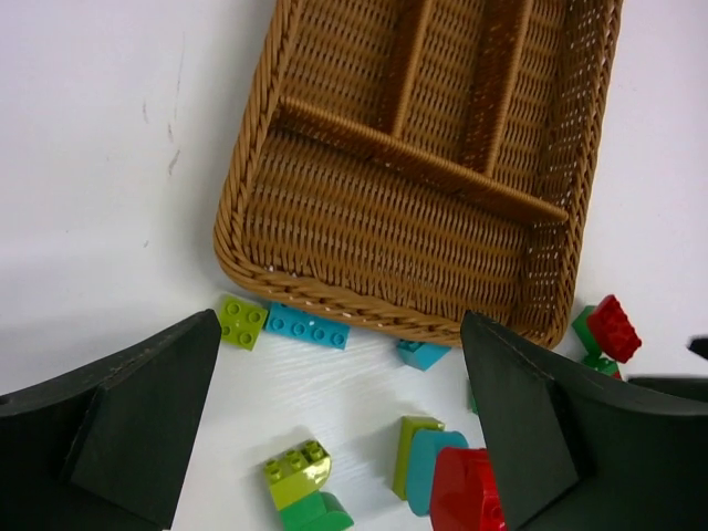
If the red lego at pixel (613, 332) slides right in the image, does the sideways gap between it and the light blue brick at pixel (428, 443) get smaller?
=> no
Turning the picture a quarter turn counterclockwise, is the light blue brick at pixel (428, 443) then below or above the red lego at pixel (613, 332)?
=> below
